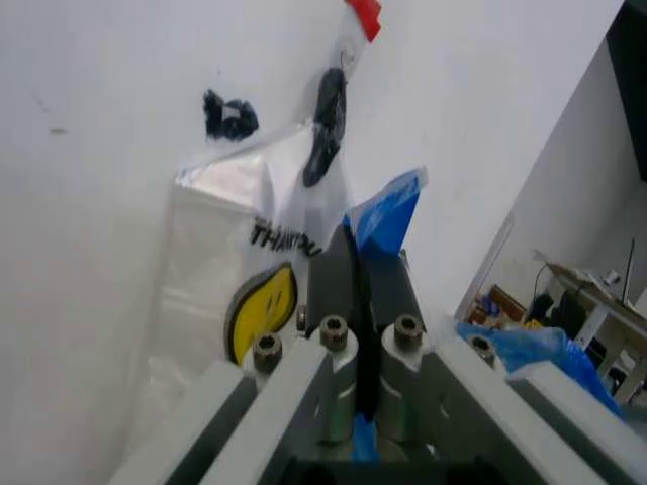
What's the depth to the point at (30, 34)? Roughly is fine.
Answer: Roughly 0.26 m
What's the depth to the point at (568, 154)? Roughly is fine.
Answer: Roughly 4.19 m
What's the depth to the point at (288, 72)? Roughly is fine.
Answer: Roughly 0.37 m
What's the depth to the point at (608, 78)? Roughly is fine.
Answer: Roughly 4.24 m
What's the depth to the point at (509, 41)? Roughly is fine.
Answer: Roughly 0.53 m
